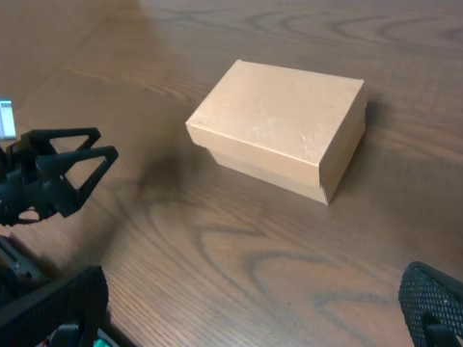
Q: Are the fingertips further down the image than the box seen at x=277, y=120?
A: Yes.
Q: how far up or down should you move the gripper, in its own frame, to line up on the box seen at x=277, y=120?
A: Move the gripper 29 mm down.
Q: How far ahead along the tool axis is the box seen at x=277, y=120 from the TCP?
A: About 301 mm along the axis.
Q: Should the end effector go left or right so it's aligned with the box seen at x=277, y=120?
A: That's right.
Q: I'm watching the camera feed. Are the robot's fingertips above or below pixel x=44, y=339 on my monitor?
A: In the picture, the robot's fingertips are above pixel x=44, y=339.
